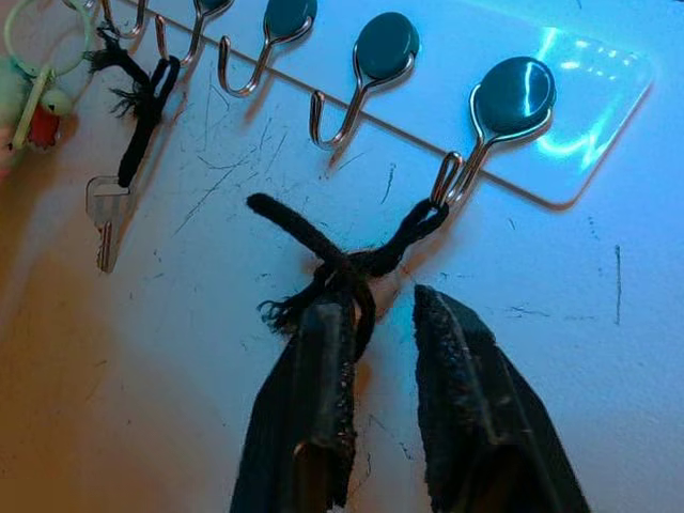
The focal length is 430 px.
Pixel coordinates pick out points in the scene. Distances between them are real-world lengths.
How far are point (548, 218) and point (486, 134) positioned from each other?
0.090ft

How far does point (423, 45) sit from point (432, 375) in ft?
0.31

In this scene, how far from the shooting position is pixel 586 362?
107 mm

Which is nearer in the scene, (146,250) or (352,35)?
(352,35)

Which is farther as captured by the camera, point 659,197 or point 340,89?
point 340,89

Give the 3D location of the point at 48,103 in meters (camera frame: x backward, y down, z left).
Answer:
(-0.205, -0.069, 0.139)

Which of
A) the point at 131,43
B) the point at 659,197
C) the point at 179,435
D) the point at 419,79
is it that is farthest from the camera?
the point at 131,43

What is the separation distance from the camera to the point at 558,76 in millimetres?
111

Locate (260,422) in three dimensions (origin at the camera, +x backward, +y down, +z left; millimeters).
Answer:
(-72, 29, 14)

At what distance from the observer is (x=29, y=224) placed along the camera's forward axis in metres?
0.24

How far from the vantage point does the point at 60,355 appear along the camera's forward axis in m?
0.22

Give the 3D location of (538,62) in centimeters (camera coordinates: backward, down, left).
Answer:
(-10.9, -4.7, -4.9)

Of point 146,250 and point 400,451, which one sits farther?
point 146,250

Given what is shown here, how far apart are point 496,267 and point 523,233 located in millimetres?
11

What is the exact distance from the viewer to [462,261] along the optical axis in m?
0.12

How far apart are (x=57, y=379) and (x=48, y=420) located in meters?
0.02

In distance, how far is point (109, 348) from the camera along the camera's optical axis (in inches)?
8.00

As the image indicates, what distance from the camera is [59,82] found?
0.742 feet

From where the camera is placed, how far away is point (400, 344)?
0.421 feet

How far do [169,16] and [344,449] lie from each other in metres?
0.19

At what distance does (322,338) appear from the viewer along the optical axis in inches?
3.22

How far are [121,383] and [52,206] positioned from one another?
104 millimetres

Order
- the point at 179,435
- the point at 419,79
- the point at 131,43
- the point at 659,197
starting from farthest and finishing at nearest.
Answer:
1. the point at 131,43
2. the point at 179,435
3. the point at 419,79
4. the point at 659,197
